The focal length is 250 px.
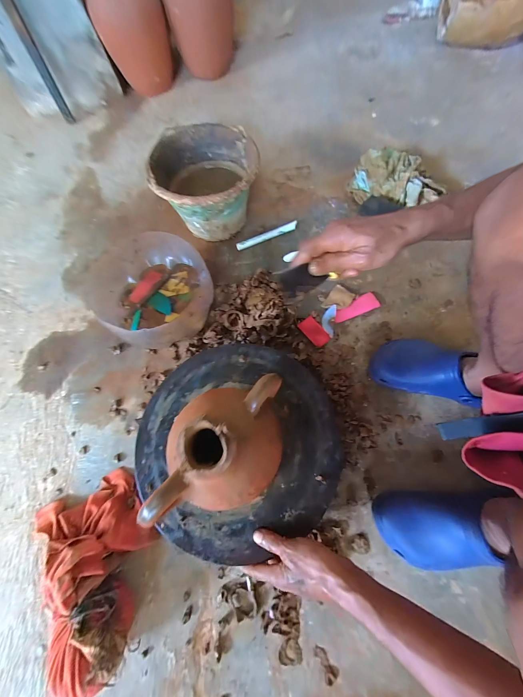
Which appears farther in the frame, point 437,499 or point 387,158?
point 387,158

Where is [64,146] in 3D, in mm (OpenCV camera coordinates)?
(-702, -721, 907)

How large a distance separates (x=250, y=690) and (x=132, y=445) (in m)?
0.426

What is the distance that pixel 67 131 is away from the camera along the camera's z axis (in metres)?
0.940

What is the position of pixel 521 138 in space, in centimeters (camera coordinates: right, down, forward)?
(74.8, -60.4, 73.0)

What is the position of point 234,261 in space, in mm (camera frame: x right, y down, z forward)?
(-71, -225, 660)

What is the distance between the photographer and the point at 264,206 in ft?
2.245

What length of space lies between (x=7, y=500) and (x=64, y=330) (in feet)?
1.184

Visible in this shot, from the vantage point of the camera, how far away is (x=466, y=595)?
0.406 metres

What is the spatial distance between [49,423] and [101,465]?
153mm

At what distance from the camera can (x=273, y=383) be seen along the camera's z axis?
309mm

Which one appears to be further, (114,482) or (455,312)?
(455,312)

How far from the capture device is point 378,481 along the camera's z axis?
475mm

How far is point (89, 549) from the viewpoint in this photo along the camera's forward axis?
39.9 centimetres

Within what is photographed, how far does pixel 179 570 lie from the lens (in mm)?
439

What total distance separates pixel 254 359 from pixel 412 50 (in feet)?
4.155

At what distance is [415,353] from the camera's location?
1.605ft

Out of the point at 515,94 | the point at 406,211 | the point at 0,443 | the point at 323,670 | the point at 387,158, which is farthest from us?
the point at 515,94

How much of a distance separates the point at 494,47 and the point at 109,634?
184.1cm

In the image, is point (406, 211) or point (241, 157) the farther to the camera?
point (241, 157)

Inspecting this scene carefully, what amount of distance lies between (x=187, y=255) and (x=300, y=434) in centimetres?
45.9

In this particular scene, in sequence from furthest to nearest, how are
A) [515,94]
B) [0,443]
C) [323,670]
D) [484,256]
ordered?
1. [515,94]
2. [0,443]
3. [323,670]
4. [484,256]

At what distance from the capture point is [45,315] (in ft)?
2.095
